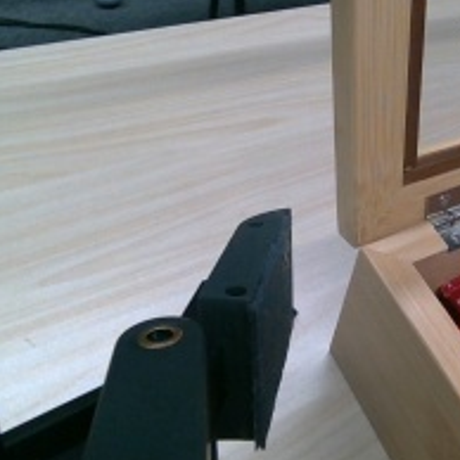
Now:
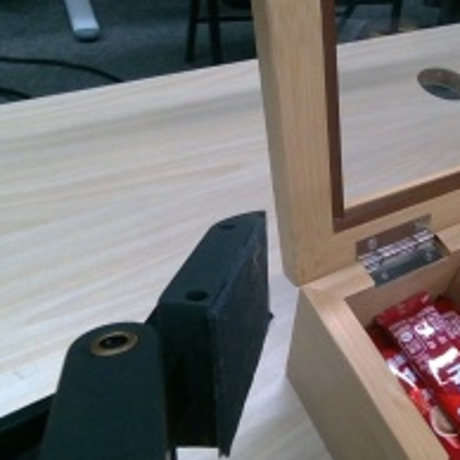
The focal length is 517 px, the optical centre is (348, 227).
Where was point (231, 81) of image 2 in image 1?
[264, 31]
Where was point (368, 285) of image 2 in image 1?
[438, 249]
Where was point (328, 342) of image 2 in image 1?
[394, 314]
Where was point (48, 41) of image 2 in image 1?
[69, 6]
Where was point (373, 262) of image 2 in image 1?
[444, 222]
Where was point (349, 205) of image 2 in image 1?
[423, 153]
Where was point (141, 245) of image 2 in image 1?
[167, 203]
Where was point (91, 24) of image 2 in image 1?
out of view
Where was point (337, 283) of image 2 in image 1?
[403, 245]
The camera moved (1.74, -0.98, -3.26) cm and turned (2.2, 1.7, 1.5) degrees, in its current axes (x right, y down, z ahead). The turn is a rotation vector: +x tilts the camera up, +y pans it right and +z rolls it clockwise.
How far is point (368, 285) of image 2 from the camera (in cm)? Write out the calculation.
In image 1: (438, 249)
Lens distortion: small
Corrected for the turn = (438, 249) rotated by (-2.2, -1.7, -1.5) degrees = (423, 267)
Disparity in x = 423 − 368 = 55 px
Pixels from centre = 423 − 348 = 75 px
Depth = (focal length × move right − pixels from centre × move ahead) ÷ disparity = (517 × 1.74 − 75 × (-3.26)) ÷ 55 = (899.58 − (-244.5)) ÷ 55 = 1144.08 ÷ 55 = 20.8 cm
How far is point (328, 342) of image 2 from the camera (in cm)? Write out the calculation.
In image 1: (394, 314)
Lens distortion: small
Corrected for the turn = (394, 314) rotated by (-2.2, -1.7, -1.5) degrees = (381, 333)
Disparity in x = 381 − 328 = 53 px
Pixels from centre = 381 − 348 = 33 px
Depth = (focal length × move right − pixels from centre × move ahead) ÷ disparity = (517 × 1.74 − 33 × (-3.26)) ÷ 53 = (899.58 − (-107.58)) ÷ 53 = 1007.16 ÷ 53 = 19.0 cm
